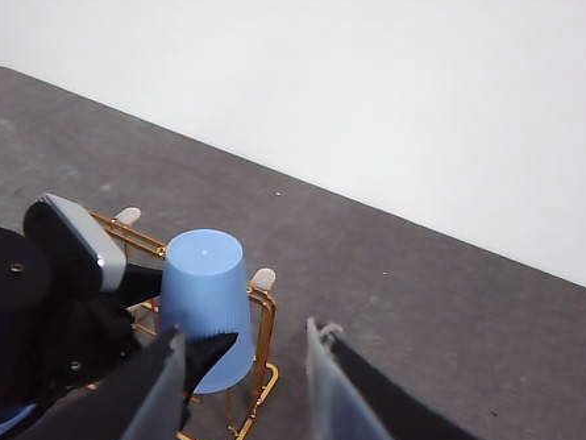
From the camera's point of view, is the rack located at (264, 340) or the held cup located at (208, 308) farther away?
The rack

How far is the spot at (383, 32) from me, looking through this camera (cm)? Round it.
78 cm

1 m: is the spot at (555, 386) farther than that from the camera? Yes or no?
No

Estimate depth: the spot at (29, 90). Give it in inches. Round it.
41 in

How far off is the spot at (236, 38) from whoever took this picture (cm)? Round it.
87 cm

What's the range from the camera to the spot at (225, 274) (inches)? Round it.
13 in

